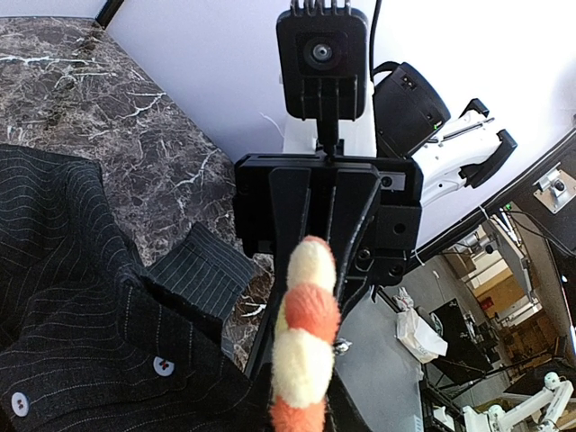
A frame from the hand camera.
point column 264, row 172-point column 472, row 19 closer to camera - point column 264, row 172
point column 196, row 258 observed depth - 40 cm
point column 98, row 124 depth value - 40 cm
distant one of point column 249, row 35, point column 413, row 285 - point column 413, row 285
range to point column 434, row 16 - 48 cm
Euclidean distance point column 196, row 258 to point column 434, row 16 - 63 cm
